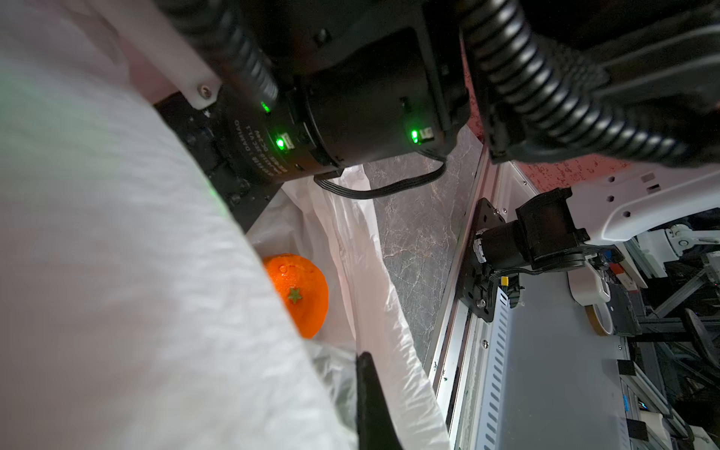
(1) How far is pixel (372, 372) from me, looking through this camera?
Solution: Roughly 70 millimeters from the viewpoint.
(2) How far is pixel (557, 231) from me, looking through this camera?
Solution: Roughly 284 millimeters from the viewpoint.
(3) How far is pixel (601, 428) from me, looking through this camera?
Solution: Roughly 446 millimeters from the viewpoint.
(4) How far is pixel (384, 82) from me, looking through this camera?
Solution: Roughly 95 millimeters from the viewpoint.
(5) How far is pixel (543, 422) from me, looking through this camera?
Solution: Roughly 365 millimeters from the viewpoint.
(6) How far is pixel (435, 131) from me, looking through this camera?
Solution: Roughly 101 millimeters from the viewpoint.
